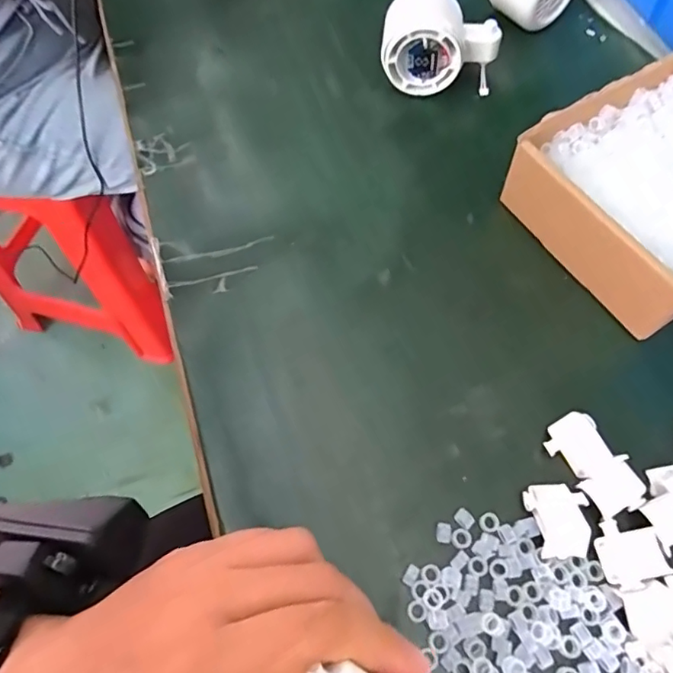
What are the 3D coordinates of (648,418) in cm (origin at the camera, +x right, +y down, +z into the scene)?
(17.0, 4.4, 29.0)

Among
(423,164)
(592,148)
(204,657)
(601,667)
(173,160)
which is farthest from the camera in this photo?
(423,164)

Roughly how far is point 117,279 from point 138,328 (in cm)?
12.6

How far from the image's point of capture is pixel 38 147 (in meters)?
0.638

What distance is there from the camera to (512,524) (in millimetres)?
262

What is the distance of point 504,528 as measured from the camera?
0.262 metres

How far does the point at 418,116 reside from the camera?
1.387ft

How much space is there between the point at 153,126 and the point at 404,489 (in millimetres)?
304

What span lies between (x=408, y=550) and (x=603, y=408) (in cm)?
13.2

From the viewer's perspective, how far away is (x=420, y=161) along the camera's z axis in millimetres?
436

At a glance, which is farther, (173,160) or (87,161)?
(87,161)

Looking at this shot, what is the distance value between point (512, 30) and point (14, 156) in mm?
566

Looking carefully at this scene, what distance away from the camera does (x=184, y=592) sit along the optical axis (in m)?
0.187

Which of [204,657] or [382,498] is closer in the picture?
[204,657]

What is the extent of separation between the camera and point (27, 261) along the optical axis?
1.093m

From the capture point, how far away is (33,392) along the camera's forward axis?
3.783 ft

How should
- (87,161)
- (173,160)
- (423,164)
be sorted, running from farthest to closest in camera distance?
(87,161) → (423,164) → (173,160)

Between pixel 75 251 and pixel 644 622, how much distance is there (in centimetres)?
93.7

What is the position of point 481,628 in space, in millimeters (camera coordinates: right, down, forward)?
(65, 130, 243)

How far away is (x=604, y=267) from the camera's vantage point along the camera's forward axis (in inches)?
12.37

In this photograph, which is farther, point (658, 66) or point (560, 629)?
point (658, 66)

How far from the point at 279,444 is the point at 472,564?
0.110 metres

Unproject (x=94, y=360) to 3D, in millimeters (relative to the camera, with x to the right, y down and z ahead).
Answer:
(-500, 48, 1133)
